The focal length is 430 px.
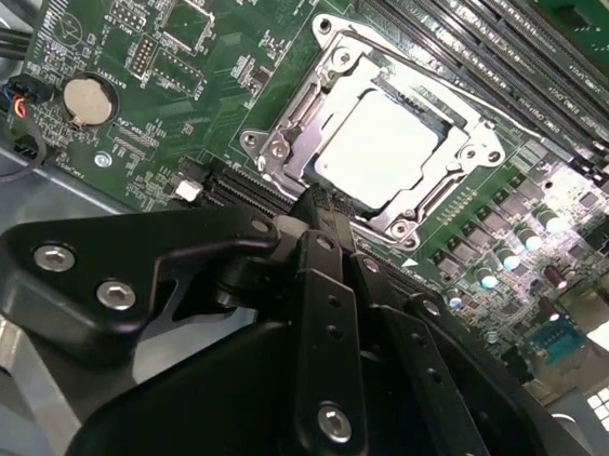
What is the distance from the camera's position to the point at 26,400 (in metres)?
0.07

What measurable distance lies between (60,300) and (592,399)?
252 mm

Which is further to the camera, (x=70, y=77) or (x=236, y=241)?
(x=70, y=77)

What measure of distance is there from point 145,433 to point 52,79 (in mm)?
176

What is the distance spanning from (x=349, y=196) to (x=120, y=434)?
0.522 ft

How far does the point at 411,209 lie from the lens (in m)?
0.20

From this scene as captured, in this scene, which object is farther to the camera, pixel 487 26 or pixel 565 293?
pixel 565 293

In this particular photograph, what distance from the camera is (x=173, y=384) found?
0.208 feet

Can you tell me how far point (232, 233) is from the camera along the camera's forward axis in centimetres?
10.1

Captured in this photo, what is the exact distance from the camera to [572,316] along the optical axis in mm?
222

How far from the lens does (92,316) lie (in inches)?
2.50

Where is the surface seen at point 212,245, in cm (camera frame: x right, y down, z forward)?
(-2.0, 0.4, 9.4)

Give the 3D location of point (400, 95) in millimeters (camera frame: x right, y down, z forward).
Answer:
(39, -54, 177)

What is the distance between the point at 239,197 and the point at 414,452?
15.1 centimetres

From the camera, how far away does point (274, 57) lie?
17.4 centimetres

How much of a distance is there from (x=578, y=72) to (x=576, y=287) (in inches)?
4.49

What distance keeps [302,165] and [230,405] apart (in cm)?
13.7

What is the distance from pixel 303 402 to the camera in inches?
2.47

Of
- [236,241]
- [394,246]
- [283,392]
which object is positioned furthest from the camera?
[394,246]

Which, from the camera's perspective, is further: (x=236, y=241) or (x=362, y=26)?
(x=362, y=26)

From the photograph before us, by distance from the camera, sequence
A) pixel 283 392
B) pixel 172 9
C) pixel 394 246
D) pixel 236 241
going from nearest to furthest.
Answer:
pixel 283 392
pixel 236 241
pixel 172 9
pixel 394 246

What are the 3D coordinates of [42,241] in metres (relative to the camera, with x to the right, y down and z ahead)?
(-0.044, 0.002, 0.071)

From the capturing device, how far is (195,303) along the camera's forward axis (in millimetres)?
102
